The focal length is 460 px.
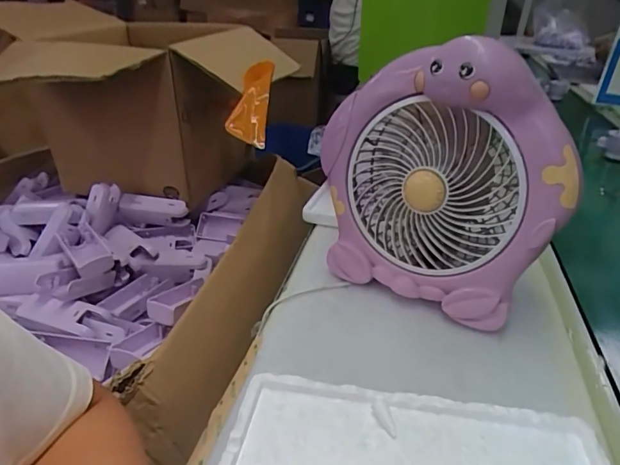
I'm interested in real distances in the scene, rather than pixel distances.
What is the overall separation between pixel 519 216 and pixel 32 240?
67.4 centimetres

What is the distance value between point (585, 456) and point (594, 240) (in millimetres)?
1135

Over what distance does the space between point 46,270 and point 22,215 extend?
19.6 cm

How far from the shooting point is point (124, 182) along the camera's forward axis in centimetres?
73.6

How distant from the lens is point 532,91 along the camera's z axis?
40.2 centimetres

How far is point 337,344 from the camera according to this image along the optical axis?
1.654 feet

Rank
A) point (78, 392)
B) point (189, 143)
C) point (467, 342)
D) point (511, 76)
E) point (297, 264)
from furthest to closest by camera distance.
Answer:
1. point (189, 143)
2. point (297, 264)
3. point (467, 342)
4. point (511, 76)
5. point (78, 392)

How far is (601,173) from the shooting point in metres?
1.058

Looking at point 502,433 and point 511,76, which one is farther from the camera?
point 511,76

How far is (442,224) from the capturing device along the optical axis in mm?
481

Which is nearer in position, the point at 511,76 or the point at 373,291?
the point at 511,76

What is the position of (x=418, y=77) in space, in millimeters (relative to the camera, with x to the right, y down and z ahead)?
(106, -152, 454)

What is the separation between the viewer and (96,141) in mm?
735

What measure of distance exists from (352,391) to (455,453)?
0.090 metres

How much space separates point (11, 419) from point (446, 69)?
1.419 feet

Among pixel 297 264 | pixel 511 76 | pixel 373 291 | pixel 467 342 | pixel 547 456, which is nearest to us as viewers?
pixel 547 456

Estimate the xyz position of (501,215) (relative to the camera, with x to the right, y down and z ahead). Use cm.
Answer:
(18.7, -1.7, 45.3)

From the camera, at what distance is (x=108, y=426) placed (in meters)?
0.304

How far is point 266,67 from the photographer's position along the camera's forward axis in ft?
2.098

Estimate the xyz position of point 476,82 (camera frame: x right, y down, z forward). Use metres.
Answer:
(0.152, -0.137, 0.422)

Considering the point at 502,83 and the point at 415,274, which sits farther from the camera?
the point at 415,274

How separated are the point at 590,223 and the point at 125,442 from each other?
1.296 metres

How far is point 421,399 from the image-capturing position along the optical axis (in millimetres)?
382
